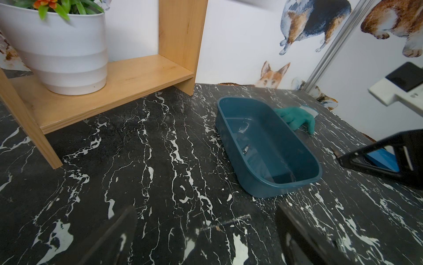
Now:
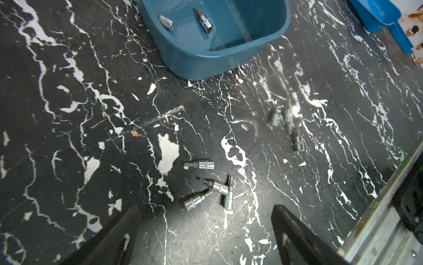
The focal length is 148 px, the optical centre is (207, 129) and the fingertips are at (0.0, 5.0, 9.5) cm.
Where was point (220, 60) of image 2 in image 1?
[277, 188]
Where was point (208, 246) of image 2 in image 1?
out of view
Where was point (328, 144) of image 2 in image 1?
out of view
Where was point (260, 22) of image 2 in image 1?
[299, 166]
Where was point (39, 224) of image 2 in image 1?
out of view
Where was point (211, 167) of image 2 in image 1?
out of view
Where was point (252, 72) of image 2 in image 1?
[298, 199]
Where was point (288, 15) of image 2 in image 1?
[318, 163]
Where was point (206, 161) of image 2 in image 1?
out of view
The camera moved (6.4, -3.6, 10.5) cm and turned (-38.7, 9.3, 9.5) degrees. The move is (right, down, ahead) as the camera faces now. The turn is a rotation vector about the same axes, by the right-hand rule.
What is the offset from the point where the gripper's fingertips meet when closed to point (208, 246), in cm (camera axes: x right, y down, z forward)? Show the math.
Match in image 1: out of view, so can't triangulate
Estimated depth ≈ 15.9 cm
Right of the camera ≈ 0.2 cm
Down from the camera ≈ 11.8 cm
Offset = (right, down, depth) - fingertips = (0.2, 11.8, 15.9) - (0.0, 5.0, 9.5) = (0.2, 6.8, 6.4) cm
Between the fingers? no
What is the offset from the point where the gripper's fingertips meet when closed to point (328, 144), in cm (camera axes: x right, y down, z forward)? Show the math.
Match in image 1: out of view, so can't triangulate
Estimated depth ≈ 23.5 cm
Right of the camera ≈ 19.4 cm
Down from the camera ≈ 2.3 cm
Offset = (right, down, depth) - fingertips = (19.4, 2.3, 23.5) - (0.0, 5.0, 9.5) = (19.4, -2.7, 14.0) cm
Between the fingers? no
